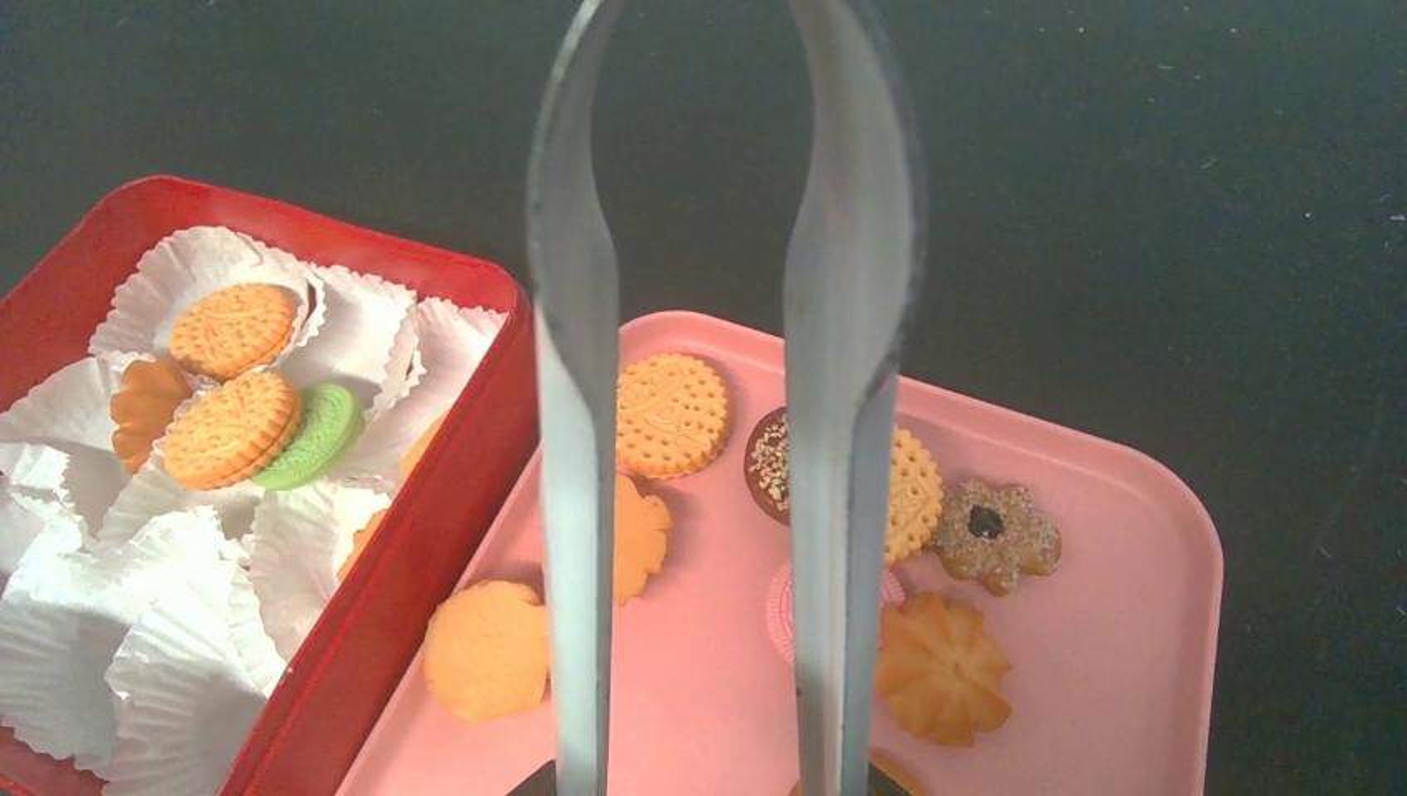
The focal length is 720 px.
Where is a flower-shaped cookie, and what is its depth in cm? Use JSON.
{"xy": [994, 543], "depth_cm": 22.8}
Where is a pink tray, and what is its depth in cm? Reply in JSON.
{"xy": [1100, 629], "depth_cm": 22.0}
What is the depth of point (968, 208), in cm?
31.1
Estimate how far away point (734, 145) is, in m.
0.341
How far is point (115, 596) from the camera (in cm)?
23.7
